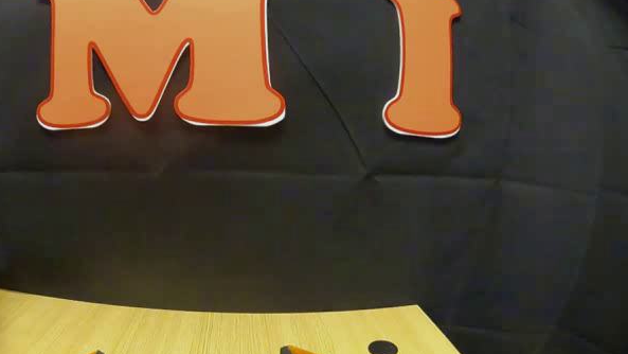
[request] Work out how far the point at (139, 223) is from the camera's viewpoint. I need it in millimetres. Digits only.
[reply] 450
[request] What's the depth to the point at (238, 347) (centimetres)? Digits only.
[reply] 45.5
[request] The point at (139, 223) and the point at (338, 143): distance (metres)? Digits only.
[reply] 0.324
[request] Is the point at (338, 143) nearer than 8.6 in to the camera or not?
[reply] No.
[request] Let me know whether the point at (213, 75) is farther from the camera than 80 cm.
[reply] No.
